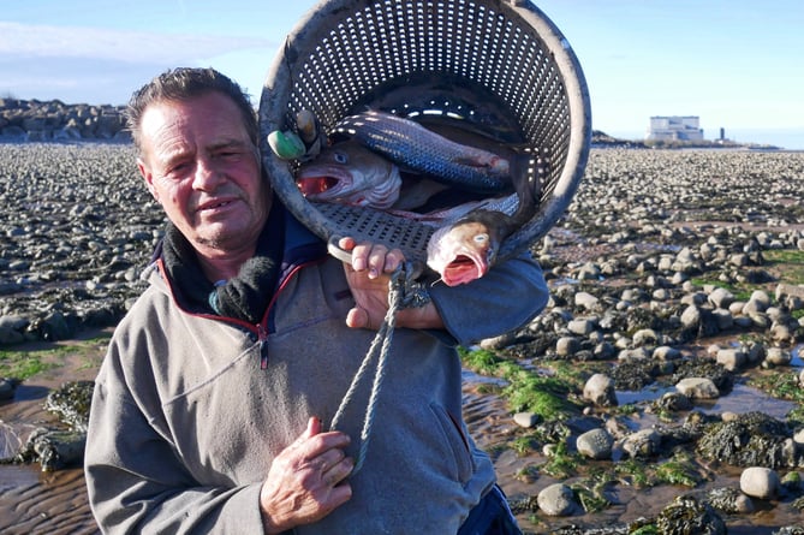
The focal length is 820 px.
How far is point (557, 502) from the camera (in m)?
4.594
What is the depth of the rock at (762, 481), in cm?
457.8
